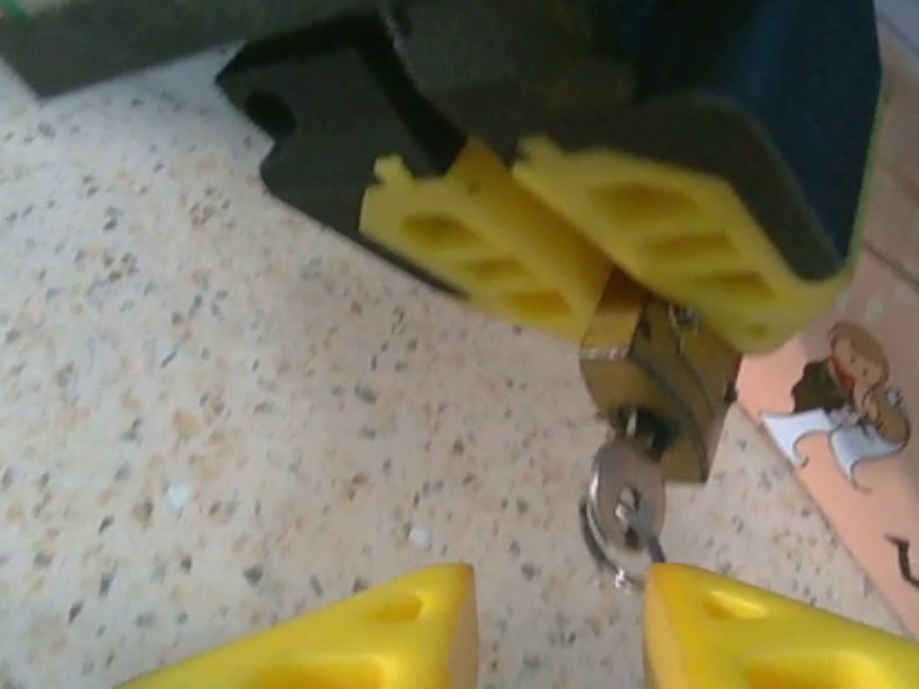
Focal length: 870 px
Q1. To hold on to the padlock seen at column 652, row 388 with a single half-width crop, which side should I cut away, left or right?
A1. left

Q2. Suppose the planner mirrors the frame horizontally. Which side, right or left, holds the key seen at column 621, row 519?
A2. left

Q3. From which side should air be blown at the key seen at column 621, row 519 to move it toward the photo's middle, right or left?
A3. right

